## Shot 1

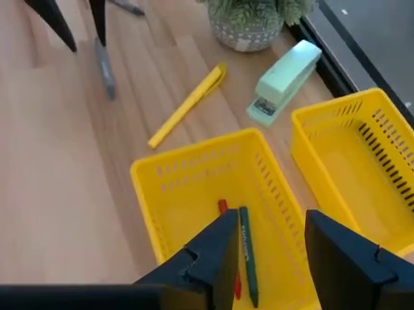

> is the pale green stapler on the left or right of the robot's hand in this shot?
Right
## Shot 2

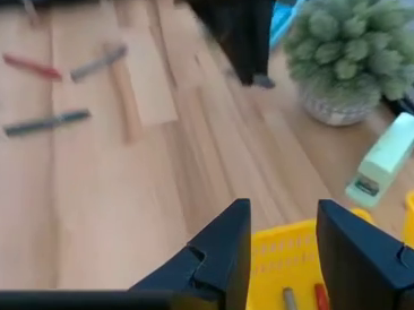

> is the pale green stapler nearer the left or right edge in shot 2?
Right
